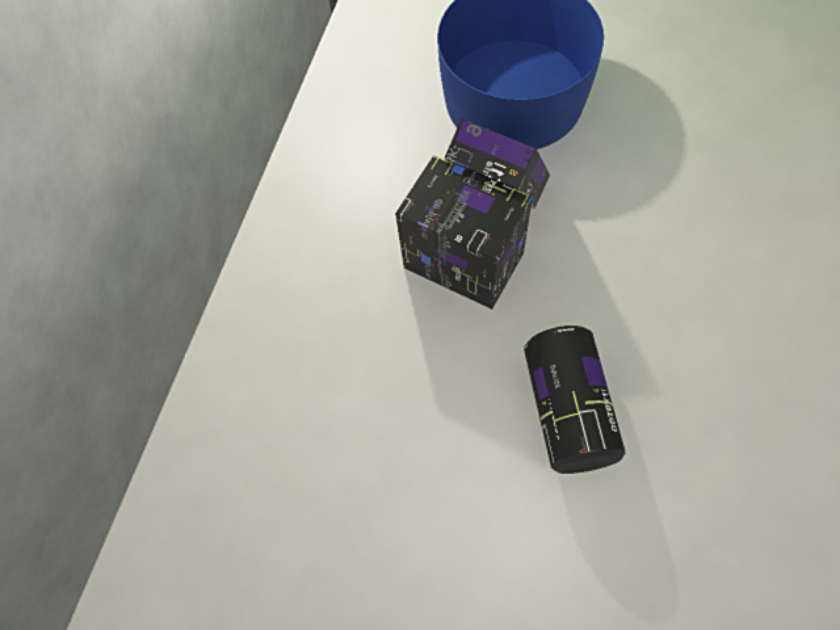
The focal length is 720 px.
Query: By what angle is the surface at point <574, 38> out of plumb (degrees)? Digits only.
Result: 5
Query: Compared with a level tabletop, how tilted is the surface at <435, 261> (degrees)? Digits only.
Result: 90
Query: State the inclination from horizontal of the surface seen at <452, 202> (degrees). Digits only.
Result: 0
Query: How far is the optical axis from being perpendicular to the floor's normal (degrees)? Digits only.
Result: 65
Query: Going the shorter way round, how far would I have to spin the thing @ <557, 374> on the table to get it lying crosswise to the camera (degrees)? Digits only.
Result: 81
